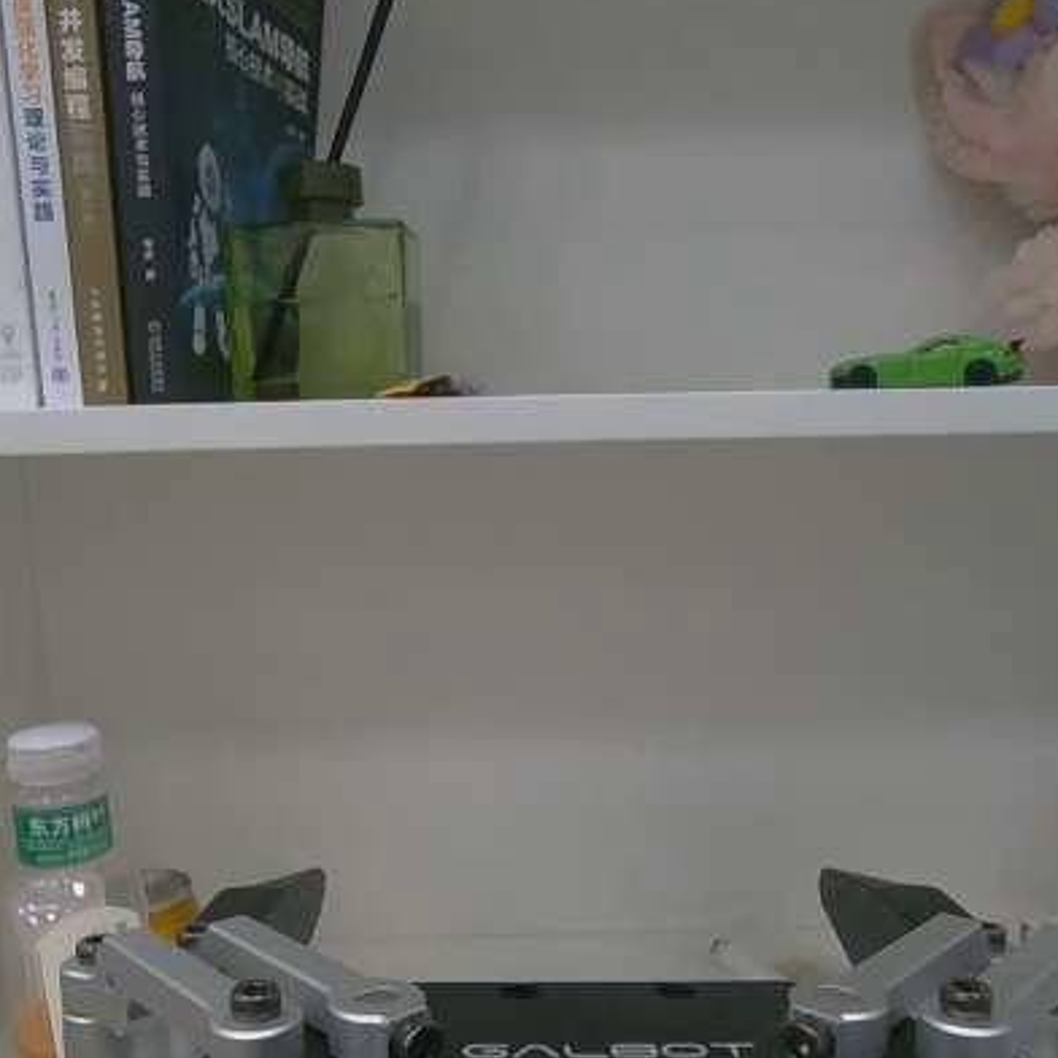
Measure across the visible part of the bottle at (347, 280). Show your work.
Physical size ≈ 9.0 cm
Opposite edges: (230, 280), (414, 280)
Size in the image = 414 - 230 = 184 px
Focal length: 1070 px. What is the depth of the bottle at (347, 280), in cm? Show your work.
Distance from the camera = focal length × physical size / size in the image = 1070 × 9.0 / 184 = 52.3 cm
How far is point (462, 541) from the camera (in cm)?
66.6
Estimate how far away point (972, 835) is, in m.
0.704
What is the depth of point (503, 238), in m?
0.632
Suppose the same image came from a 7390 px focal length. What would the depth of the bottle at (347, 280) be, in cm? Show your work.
Distance from the camera = focal length × physical size / size in the image = 7390 × 9.0 / 184 = 361.5 cm
